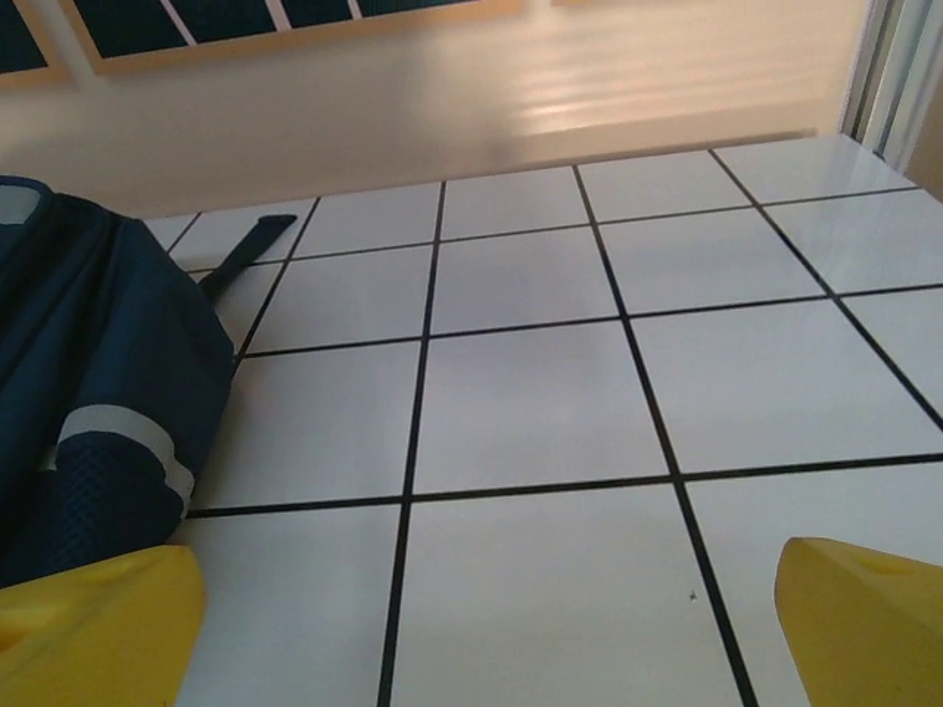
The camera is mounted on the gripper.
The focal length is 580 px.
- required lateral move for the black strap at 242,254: left
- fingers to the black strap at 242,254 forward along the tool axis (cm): 31.5
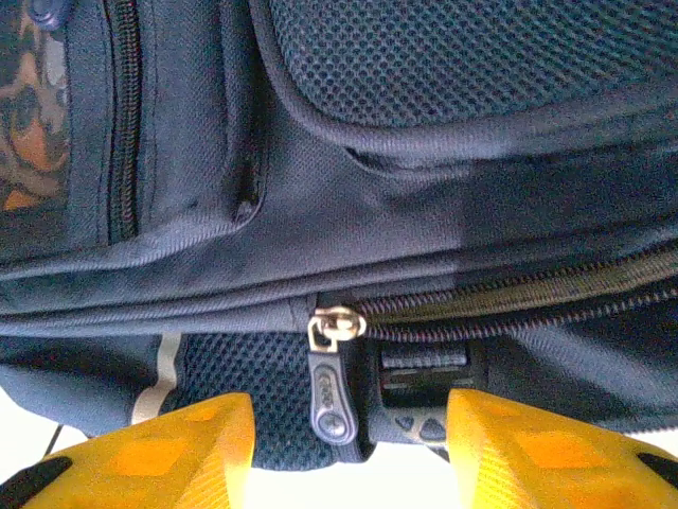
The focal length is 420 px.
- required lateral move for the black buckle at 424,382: right
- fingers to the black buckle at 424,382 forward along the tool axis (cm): 1.9
